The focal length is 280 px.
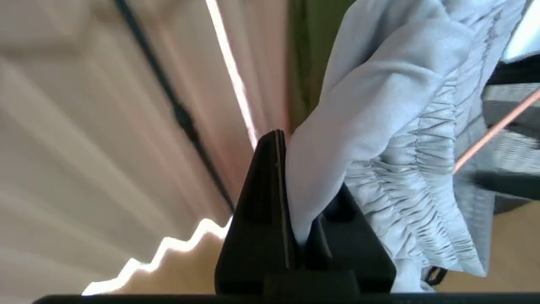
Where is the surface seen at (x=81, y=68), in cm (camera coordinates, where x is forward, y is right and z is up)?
(55.9, -37.9, 17.4)

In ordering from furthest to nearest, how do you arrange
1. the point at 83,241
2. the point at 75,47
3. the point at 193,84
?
the point at 83,241
the point at 193,84
the point at 75,47

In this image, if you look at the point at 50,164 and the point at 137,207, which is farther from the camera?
the point at 137,207

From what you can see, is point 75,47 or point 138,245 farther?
point 138,245

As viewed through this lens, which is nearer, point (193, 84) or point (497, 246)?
point (193, 84)

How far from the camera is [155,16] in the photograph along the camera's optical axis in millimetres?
556

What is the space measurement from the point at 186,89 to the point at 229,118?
149mm

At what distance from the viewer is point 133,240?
41.12 inches

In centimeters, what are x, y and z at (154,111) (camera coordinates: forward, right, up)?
(68.1, -27.7, 10.5)

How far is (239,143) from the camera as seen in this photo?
0.891 metres

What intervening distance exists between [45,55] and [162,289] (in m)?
0.980

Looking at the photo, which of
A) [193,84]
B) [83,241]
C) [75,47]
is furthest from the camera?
[83,241]

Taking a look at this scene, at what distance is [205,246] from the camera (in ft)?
3.977

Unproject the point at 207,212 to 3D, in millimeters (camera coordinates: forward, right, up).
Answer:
(1150, -248, -246)

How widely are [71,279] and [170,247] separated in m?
0.365

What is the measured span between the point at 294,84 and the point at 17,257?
3.149 feet

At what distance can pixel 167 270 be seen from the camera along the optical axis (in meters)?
1.176

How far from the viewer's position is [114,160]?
715mm

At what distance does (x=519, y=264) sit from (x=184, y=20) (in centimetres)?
123.7

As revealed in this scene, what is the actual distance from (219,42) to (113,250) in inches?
34.36

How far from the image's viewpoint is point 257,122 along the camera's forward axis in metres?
0.825

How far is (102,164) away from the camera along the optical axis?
2.319ft

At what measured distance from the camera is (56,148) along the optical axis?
0.648m
